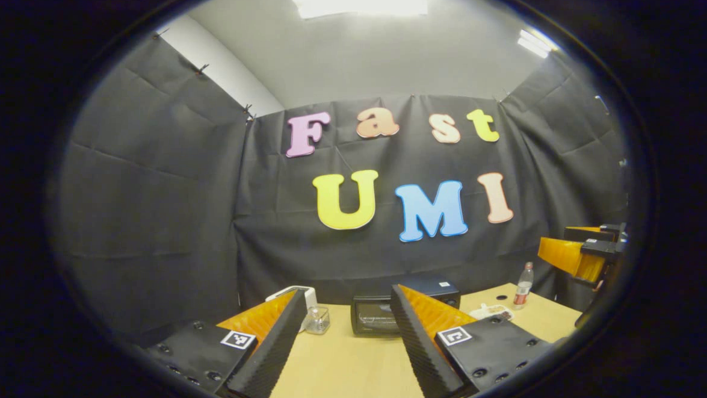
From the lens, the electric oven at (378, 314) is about 20.8 in away.
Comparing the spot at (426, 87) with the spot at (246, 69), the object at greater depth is the spot at (426, 87).
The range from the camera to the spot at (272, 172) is 44.3 in.
